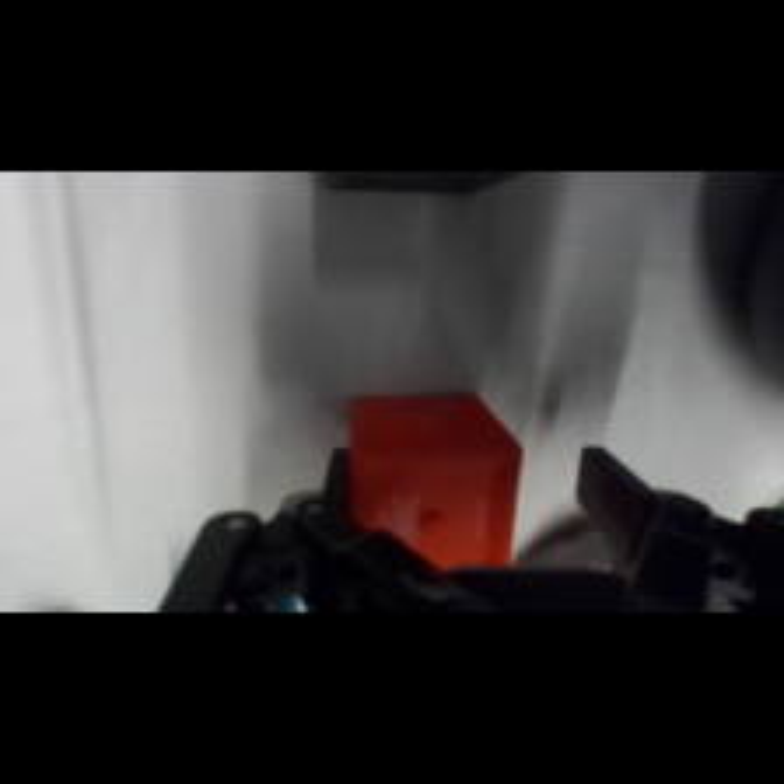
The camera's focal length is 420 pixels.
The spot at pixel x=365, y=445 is 0.047 m above the table.
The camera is 0.166 m above the table.
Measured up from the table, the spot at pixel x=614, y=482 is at 0.058 m.
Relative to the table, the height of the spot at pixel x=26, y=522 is 0.000 m.
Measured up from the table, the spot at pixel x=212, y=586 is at 0.099 m.
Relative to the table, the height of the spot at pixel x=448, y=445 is 0.048 m.
